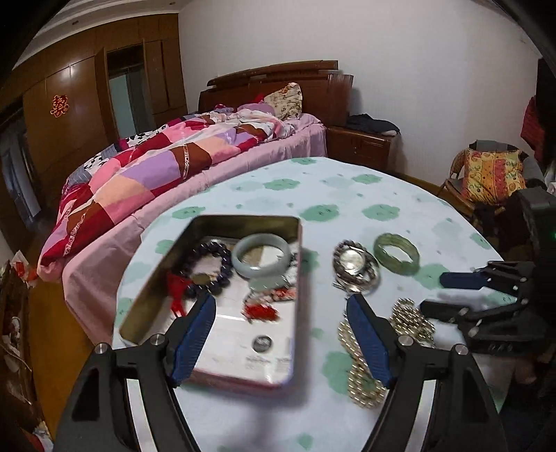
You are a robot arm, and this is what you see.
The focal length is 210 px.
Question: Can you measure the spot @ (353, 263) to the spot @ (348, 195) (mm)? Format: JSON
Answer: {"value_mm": 181}

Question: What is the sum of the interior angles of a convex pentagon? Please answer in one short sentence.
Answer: The interior angles of a convex pentagon sum to 540 degrees.

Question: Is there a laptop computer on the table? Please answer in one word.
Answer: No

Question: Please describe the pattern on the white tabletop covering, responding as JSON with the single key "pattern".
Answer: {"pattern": "green leafy or floral motifs"}

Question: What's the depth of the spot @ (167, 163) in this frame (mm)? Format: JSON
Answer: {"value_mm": 804}

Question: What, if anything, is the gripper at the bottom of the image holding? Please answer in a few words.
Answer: Nothing; it is empty.

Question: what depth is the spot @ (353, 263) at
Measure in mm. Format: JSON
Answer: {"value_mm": 242}

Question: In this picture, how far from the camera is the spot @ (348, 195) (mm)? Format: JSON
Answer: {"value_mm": 379}

